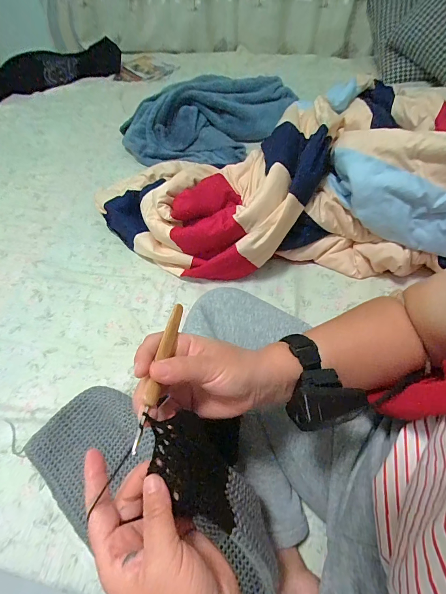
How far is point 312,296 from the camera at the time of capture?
64.2 cm

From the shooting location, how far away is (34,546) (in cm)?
42.1

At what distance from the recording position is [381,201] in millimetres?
550

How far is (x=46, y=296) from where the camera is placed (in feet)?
2.160

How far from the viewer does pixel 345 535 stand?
319 millimetres

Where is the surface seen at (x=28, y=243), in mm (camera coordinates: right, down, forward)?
(-473, -129, 763)

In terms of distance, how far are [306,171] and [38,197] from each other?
0.718 metres

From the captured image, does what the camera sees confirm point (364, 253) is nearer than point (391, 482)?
No

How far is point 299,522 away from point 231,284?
1.368 ft

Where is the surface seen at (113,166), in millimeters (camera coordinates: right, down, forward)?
(-327, -392, 941)

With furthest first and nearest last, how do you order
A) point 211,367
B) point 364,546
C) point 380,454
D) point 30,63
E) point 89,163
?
point 30,63 > point 89,163 > point 380,454 > point 364,546 > point 211,367

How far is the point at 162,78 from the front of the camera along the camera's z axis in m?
1.298

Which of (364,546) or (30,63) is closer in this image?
(364,546)

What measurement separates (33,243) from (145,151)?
421mm

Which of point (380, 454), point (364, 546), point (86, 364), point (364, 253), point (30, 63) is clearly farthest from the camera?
point (30, 63)

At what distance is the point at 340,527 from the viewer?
1.082ft

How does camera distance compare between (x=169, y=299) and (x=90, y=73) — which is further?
(x=90, y=73)

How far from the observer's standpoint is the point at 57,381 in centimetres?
54.6

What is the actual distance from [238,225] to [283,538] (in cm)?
46.8

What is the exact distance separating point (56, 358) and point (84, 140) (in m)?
0.796

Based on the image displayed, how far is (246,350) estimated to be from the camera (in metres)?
0.293

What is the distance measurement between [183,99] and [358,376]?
0.942m

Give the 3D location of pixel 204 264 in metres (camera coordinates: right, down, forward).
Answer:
(-0.039, -0.068, 0.651)
